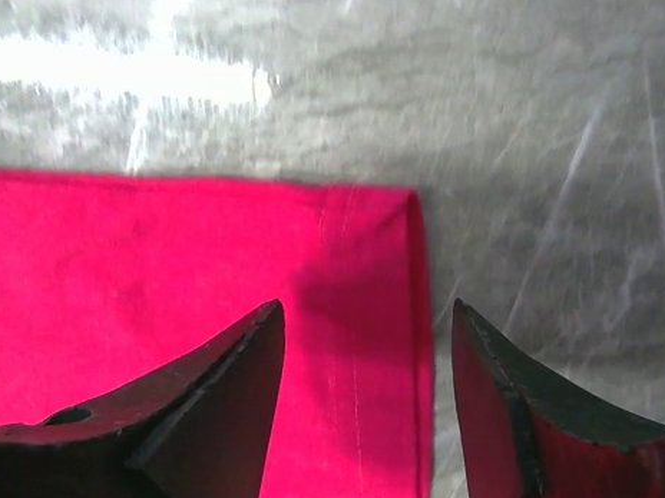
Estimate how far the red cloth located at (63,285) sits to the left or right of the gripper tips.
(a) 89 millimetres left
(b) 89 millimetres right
(a) 89 millimetres left
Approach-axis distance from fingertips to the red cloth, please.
15 millimetres.
